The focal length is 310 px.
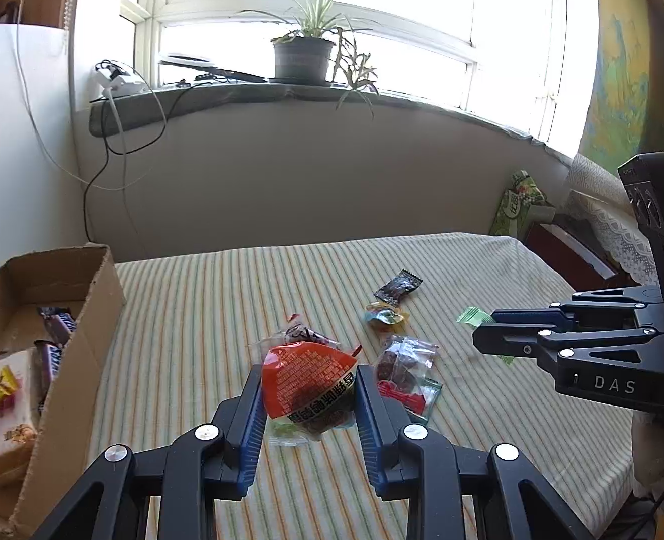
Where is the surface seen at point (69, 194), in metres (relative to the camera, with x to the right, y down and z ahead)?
(-0.533, -0.172, 0.454)

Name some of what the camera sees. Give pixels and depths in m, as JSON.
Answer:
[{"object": "orange-red snack packet", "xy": [310, 388], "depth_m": 0.100}, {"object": "potted plant", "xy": [304, 50], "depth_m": 0.541}, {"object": "striped cloth", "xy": [317, 513], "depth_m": 0.140}, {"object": "open cardboard box", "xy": [67, 362], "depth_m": 0.134}, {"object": "windowsill", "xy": [215, 94], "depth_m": 0.518}]

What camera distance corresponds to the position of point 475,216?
35.84 inches

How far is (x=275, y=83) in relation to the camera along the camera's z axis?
582 mm

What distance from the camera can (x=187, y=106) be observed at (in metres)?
0.510

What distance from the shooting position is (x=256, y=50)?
41.99 inches

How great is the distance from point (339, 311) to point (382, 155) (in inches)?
20.80

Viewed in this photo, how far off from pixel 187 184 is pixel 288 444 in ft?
1.880

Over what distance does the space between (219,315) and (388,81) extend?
148.4cm

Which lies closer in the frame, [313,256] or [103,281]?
[103,281]

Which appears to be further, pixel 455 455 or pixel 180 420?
pixel 180 420

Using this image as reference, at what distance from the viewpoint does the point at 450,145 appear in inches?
29.16

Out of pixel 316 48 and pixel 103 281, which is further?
pixel 316 48

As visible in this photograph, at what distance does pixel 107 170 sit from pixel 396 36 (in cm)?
138.5

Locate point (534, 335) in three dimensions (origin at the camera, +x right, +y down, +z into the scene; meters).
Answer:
(0.111, 0.033, 0.139)

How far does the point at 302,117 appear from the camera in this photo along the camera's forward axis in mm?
598

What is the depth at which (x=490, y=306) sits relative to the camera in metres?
0.329

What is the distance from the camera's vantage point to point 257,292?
303 mm
